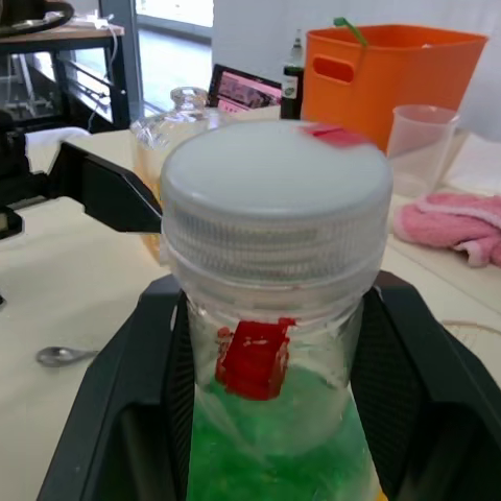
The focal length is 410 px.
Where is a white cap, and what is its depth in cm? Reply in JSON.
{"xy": [276, 211], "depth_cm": 5.6}
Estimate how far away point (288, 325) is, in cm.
6.7
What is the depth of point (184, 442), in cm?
6.8
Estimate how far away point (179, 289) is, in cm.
7.7
